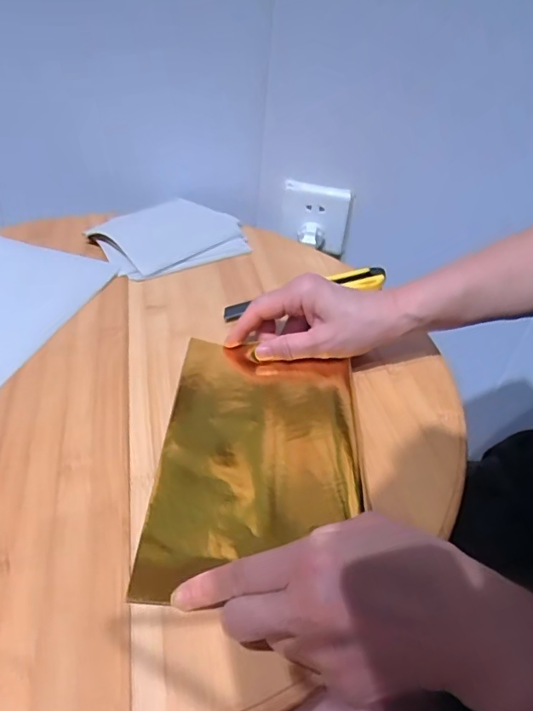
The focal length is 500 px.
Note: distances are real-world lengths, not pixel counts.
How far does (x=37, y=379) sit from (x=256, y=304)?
0.621ft

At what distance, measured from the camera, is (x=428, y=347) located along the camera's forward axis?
48.5 cm

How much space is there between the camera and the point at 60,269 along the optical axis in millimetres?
568

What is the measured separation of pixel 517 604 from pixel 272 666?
12.8 centimetres

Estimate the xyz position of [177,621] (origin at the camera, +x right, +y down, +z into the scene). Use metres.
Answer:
(-0.049, 0.147, 0.280)

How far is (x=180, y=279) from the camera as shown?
0.552 metres

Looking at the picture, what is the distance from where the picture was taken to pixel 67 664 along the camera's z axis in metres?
0.260

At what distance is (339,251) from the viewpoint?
26.87 inches

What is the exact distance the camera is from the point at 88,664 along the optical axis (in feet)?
0.856

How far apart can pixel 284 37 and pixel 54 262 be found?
36.2 centimetres

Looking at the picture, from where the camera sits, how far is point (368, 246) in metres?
0.682

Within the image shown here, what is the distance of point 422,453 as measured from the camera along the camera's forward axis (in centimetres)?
38.7

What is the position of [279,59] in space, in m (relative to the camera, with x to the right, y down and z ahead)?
(0.015, -0.347, 0.589)

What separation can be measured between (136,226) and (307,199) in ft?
0.721

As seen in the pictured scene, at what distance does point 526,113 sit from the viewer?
614 millimetres

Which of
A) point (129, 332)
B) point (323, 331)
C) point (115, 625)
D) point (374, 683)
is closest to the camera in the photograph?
point (374, 683)

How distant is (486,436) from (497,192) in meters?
0.391

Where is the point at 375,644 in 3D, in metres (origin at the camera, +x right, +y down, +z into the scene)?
(0.049, 0.129, 0.225)

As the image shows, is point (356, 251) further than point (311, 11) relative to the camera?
Yes

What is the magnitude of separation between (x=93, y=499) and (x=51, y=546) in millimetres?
38

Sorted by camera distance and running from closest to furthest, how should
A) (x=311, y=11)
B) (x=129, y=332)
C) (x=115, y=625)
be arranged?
(x=115, y=625)
(x=129, y=332)
(x=311, y=11)

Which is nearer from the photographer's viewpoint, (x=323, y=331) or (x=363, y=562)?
(x=363, y=562)

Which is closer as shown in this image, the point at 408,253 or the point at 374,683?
the point at 374,683
